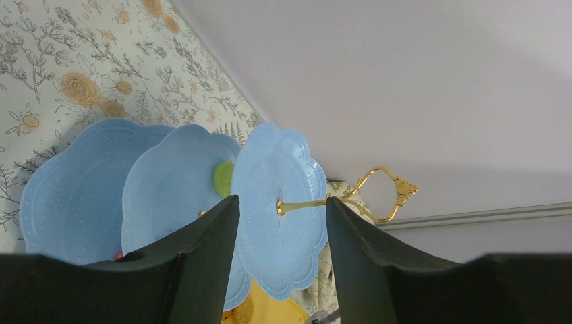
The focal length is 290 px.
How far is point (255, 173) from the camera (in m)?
0.249
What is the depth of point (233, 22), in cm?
52.0
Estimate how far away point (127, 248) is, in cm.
22.6
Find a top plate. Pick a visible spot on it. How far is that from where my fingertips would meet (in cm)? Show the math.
Where the fingertips would meet: at (283, 201), depth ≈ 14.9 cm
Top plate: at (276, 175), depth ≈ 27.3 cm
Forward = object depth - fingertip depth = 27.3 - 14.9 = 12.4 cm
Right of the fingertips ≈ -0.8 cm
Down from the fingertips ≈ -0.9 cm
Distance = √(forward² + right² + down²) = √(12.4² + (-0.8)² + (-0.9)²) = 12.5 cm
